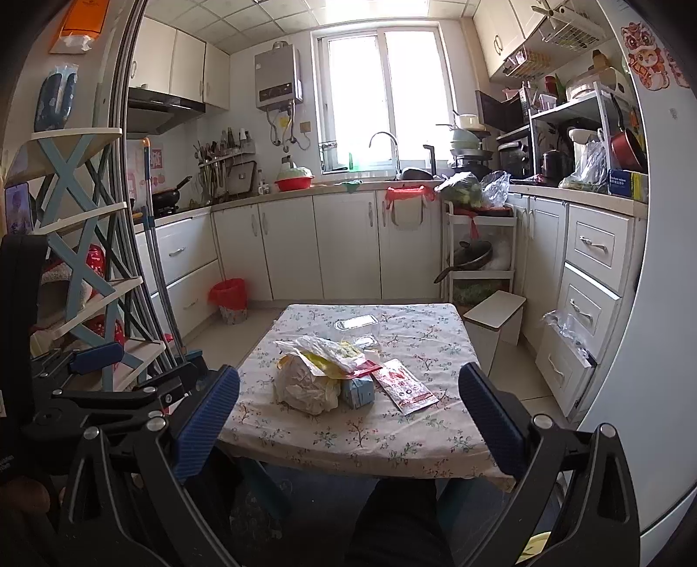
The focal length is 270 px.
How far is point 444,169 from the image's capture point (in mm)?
1765

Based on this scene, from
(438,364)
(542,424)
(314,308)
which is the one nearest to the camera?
(542,424)

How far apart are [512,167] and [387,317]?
141.2 centimetres

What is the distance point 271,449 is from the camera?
13.90 inches

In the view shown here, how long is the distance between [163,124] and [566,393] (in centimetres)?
270.5

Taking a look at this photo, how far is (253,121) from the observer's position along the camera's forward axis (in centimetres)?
178.9

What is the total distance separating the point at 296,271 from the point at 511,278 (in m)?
1.270

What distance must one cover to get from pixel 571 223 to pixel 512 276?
572 millimetres

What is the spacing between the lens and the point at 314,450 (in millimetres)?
343

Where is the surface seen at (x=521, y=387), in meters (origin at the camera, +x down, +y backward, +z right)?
(0.391, -0.890, 0.710)

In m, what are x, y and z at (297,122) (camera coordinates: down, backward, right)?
(-1.338, -1.783, -0.400)

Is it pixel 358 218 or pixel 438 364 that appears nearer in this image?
pixel 438 364

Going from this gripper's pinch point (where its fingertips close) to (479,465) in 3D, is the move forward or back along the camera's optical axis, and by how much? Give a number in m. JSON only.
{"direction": "forward", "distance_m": 0.158}

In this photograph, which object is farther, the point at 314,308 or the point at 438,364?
the point at 314,308

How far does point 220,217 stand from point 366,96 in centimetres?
146.1

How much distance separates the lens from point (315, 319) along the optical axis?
0.737 m

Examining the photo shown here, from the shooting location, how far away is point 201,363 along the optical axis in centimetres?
99.4

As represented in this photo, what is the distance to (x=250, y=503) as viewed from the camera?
57.3 centimetres

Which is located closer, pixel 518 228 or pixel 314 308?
pixel 314 308

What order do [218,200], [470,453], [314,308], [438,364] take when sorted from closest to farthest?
1. [470,453]
2. [438,364]
3. [314,308]
4. [218,200]

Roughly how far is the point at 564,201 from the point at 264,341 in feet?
3.535

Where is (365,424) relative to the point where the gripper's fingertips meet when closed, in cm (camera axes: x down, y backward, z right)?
(16.9, -25.5, 2.6)

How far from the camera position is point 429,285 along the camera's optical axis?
5.113ft

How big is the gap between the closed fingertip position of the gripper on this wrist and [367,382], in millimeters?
311

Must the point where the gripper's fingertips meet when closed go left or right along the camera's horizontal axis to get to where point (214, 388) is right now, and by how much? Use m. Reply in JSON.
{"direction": "left", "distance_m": 0.053}

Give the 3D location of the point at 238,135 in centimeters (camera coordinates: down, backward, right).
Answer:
(-130.3, -181.8, -91.3)

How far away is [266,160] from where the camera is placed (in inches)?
75.30
